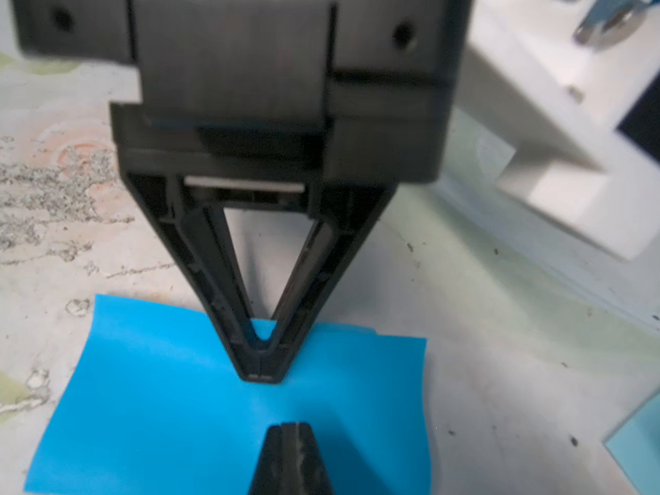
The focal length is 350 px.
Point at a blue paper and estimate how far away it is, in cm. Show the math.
Pixel: (159, 422)
Opposite edges: (64, 393), (427, 437)
Size in pixels = √((427 - 64)² + (437 - 393)²) = 366 px
Actual size ≈ 12.5 cm
Depth = focal length · actual size / size in pixels = 350 · 12.5 / 366 = 12.0 cm
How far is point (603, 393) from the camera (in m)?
0.150
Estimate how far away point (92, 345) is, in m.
0.124
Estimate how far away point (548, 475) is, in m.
0.128
